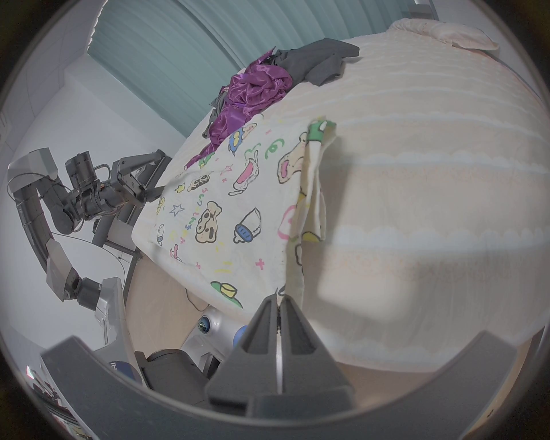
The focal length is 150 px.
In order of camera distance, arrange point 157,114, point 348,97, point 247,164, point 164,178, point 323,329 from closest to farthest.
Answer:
point 323,329, point 247,164, point 348,97, point 164,178, point 157,114

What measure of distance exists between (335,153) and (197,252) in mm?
175

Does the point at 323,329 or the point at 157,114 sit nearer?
the point at 323,329

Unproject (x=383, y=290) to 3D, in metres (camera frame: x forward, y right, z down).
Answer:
(0.076, 0.069, 0.045)

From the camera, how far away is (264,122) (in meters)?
0.14

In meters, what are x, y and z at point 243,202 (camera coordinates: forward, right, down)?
(0.130, -0.027, -0.016)

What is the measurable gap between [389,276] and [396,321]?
0.03 m

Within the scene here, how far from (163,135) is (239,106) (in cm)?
244.0

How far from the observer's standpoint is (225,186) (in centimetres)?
15.5

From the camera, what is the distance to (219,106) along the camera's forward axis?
0.40 meters

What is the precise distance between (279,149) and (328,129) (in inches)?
1.57

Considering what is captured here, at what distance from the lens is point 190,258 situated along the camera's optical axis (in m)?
0.14

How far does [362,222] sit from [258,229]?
0.255ft

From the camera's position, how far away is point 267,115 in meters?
0.28

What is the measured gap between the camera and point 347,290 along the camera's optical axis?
0.288ft

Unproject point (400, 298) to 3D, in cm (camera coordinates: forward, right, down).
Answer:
(6.8, 7.8, 4.9)

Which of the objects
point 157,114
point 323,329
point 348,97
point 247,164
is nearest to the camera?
point 323,329

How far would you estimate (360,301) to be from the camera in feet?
0.26

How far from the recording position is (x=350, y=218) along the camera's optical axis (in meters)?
0.11

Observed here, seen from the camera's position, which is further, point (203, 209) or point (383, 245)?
point (203, 209)

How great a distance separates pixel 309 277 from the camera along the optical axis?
10.6 cm

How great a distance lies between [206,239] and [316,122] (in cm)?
13.7

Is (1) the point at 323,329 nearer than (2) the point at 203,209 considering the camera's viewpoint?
Yes
